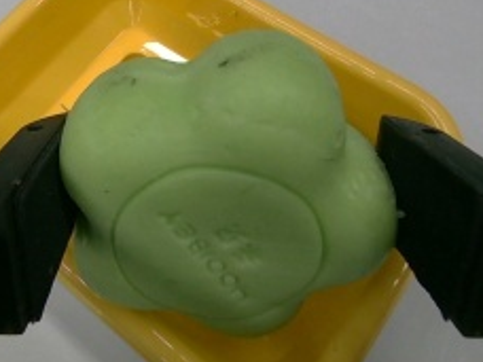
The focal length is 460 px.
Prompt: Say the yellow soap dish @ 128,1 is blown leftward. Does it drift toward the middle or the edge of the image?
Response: the edge

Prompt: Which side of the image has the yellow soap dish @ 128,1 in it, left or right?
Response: left

